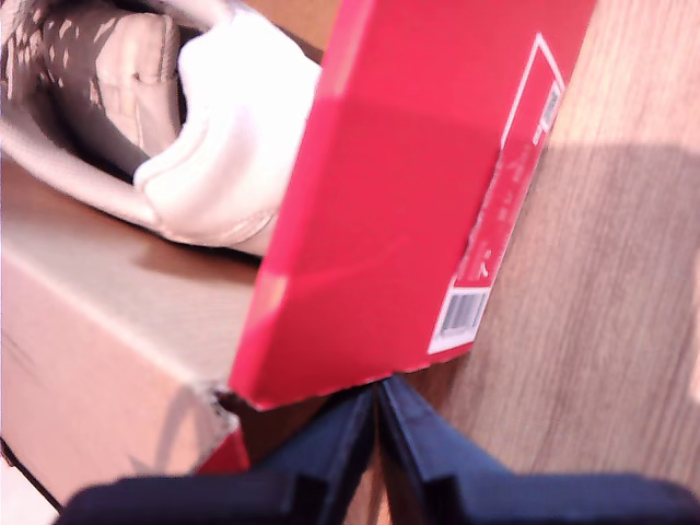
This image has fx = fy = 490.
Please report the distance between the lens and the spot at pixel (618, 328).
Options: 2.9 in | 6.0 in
6.0 in
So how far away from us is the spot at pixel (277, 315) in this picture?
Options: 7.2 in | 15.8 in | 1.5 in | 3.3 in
3.3 in
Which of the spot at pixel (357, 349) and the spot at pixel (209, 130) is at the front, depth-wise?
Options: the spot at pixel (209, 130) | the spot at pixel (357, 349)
the spot at pixel (357, 349)
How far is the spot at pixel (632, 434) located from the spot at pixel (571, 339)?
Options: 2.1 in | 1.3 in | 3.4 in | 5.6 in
1.3 in
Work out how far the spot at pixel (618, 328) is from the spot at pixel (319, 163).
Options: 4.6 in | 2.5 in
4.6 in
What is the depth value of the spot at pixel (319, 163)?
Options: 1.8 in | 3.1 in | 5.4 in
3.1 in
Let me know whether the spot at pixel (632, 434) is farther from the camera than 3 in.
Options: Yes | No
Yes
